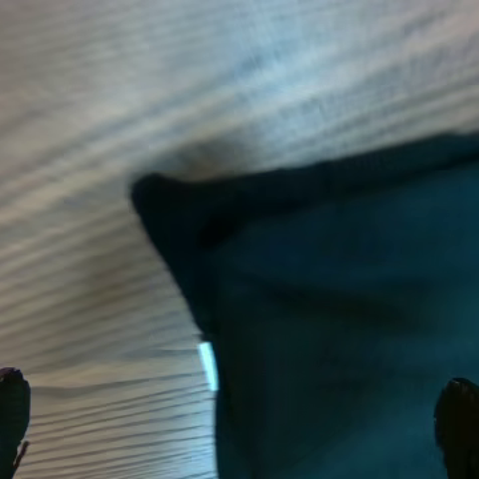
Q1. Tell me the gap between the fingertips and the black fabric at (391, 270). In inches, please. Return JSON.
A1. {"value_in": 5.2}

